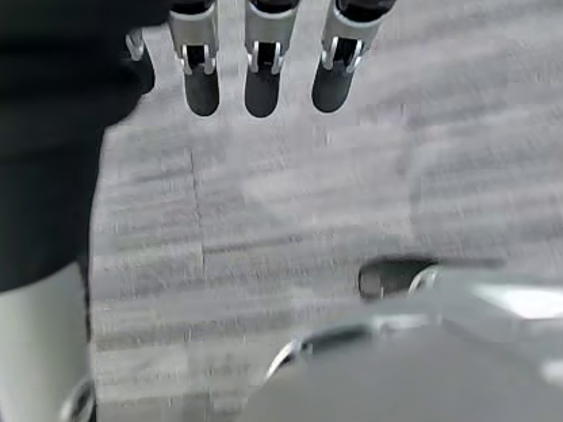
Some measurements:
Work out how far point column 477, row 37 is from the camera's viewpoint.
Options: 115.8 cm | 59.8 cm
59.8 cm
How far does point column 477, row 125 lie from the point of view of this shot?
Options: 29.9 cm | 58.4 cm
58.4 cm
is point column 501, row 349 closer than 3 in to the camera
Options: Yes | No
No
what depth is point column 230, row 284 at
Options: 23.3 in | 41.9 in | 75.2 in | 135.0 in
23.3 in
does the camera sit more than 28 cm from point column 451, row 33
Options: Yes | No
Yes
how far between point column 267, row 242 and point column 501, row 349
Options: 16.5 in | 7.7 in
16.5 in
